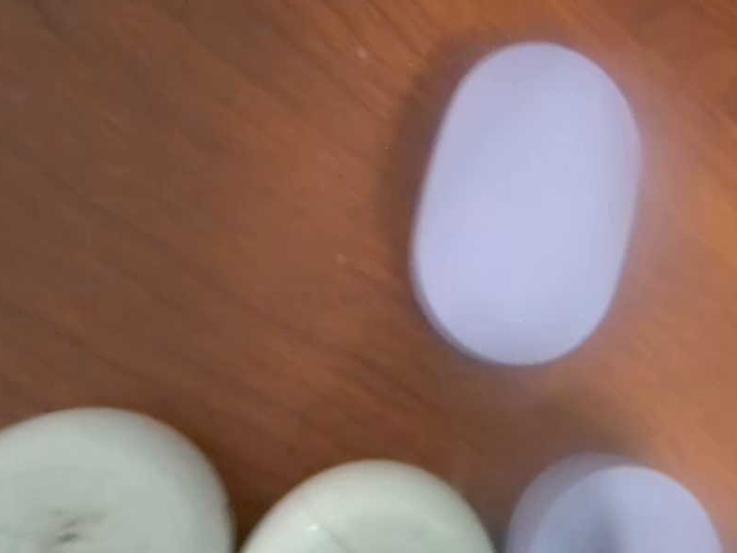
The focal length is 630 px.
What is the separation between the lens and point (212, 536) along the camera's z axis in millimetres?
124

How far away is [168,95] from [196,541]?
0.08m

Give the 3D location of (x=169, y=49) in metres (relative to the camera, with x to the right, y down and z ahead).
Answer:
(-0.041, -0.046, 0.146)

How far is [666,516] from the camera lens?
11.6 centimetres

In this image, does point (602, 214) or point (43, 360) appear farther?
point (43, 360)

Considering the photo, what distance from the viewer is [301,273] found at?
0.462ft

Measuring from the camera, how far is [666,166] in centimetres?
14.3

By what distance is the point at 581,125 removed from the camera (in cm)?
11.8

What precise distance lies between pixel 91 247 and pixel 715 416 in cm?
14.2

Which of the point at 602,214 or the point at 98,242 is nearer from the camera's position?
the point at 602,214

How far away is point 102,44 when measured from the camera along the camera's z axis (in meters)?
0.15

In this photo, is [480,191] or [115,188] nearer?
[480,191]

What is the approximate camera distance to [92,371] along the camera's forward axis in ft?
0.46

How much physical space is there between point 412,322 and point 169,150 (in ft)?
0.20

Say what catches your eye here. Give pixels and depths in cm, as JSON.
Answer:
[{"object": "white case", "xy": [389, 537], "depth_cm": 11.9}, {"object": "lavender case", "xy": [595, 519], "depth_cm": 11.6}]

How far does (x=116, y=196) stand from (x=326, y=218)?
4.2 cm

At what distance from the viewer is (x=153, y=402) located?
0.14 m

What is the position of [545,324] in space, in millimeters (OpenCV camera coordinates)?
(35, 9, 120)
